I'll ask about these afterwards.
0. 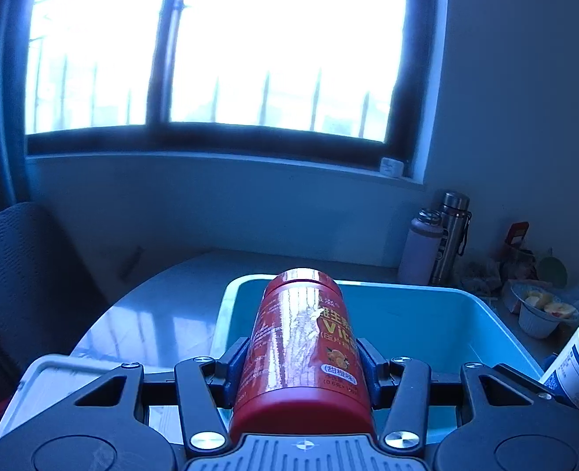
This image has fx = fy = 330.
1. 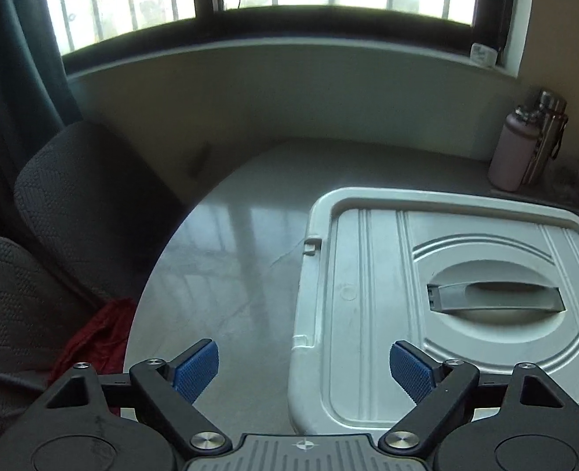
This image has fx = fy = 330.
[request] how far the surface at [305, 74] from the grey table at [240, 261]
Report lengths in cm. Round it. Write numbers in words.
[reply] Forty-four centimetres.
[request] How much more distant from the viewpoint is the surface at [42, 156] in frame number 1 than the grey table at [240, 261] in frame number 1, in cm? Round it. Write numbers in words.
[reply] Nine centimetres.
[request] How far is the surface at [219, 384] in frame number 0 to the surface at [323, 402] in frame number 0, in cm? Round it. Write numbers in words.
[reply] Four centimetres.
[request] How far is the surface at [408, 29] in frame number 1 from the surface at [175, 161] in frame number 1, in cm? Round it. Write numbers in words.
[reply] Sixty-eight centimetres.
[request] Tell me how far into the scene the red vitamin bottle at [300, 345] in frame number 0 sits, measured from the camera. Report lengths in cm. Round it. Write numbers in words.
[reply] Ten centimetres.
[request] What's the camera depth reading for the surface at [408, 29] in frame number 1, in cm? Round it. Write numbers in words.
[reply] Sixty-one centimetres.
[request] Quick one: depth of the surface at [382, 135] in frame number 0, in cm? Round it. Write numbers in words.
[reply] Eighty-eight centimetres.
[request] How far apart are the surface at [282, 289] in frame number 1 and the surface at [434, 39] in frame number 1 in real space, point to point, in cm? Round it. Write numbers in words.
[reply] Sixty-six centimetres.
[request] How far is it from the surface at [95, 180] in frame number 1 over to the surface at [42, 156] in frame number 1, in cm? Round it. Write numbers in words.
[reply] Fourteen centimetres.
